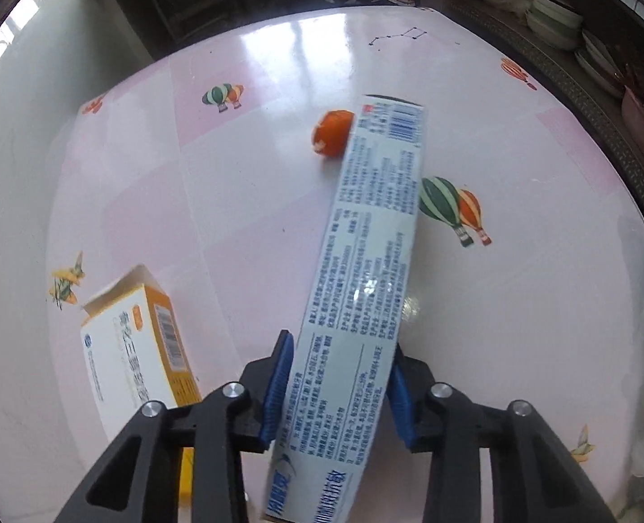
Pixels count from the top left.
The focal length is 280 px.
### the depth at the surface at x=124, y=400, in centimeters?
10.8 cm

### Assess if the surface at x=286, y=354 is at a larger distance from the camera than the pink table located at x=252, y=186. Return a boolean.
false

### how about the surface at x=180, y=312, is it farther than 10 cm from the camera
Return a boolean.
true

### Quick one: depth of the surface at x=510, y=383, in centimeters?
11.5 cm

